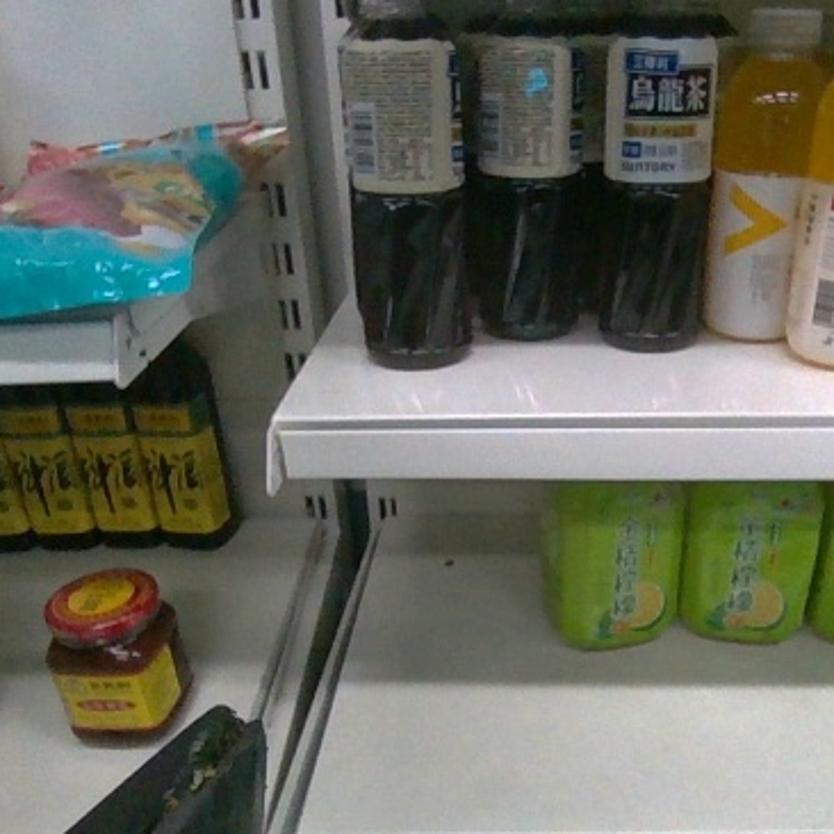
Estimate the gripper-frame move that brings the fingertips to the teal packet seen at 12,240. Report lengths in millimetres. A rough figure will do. Left: 254 mm; down: 35 mm; forward: 361 mm.
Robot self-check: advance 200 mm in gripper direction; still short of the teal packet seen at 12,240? Yes.
